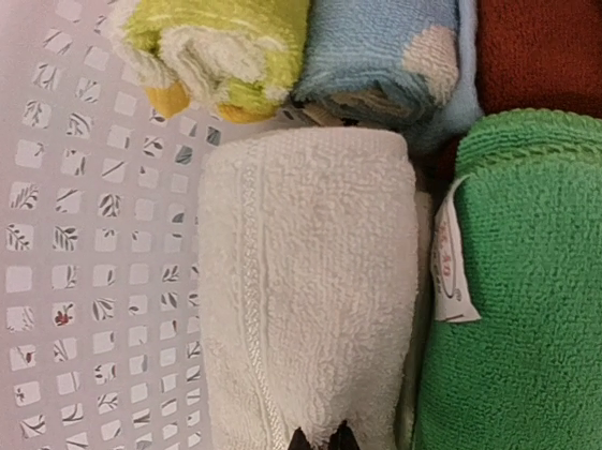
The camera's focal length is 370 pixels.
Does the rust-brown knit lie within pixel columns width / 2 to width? Yes
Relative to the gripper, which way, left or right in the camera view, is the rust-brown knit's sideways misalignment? Right
